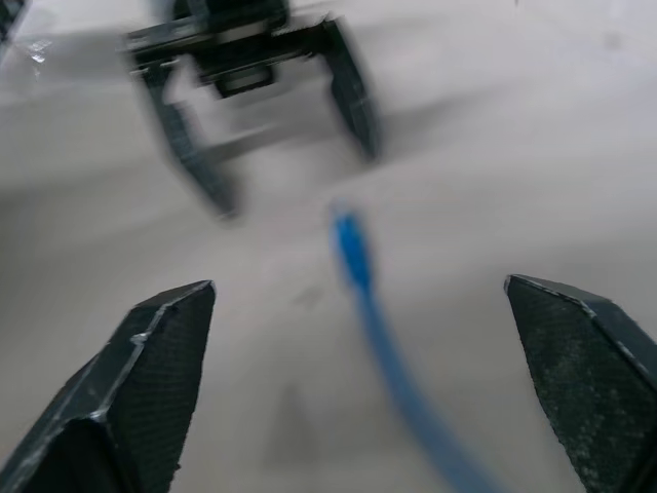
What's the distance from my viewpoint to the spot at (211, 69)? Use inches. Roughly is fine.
7 in, roughly.

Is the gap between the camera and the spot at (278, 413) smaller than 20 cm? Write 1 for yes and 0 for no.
1

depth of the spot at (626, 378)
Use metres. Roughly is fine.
0.06 m, roughly.

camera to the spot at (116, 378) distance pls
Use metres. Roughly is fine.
The camera is 0.06 m from the spot at (116, 378).

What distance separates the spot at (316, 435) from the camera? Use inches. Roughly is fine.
I'd say 4 in.

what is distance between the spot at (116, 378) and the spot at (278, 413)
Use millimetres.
Somewhere around 64 mm.

